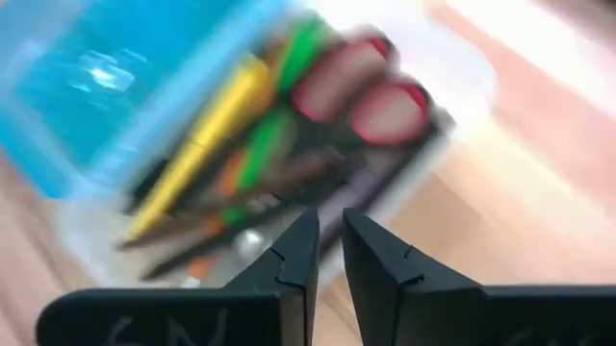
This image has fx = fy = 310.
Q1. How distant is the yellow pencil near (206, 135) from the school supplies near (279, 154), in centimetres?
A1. Estimated: 4.4 centimetres.

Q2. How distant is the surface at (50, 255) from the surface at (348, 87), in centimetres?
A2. Estimated: 22.7 centimetres.

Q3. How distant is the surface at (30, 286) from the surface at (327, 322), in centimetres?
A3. Estimated: 19.9 centimetres.

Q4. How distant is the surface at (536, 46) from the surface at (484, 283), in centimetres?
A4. Estimated: 14.3 centimetres.

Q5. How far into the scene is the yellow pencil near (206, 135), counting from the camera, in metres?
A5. The camera is 0.176 metres from the yellow pencil near (206, 135).

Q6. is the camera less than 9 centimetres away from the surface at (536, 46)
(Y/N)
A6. N.

